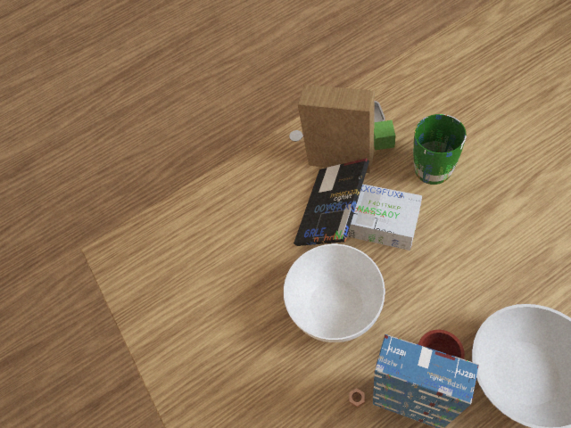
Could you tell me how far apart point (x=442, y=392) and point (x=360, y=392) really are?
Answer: about 17.6 cm
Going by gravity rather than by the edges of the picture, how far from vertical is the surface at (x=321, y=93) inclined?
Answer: about 90 deg
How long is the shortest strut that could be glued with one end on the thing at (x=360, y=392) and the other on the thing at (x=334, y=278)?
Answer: about 5.2 cm
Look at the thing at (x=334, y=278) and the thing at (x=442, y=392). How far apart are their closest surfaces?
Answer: about 3.9 cm
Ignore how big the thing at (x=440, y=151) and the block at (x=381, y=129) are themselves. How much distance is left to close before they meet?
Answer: about 3.5 cm
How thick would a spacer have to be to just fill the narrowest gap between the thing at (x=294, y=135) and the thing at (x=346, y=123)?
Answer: about 2.5 cm
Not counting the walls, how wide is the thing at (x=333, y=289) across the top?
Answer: about 10.9 cm
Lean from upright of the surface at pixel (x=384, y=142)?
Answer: about 0 deg
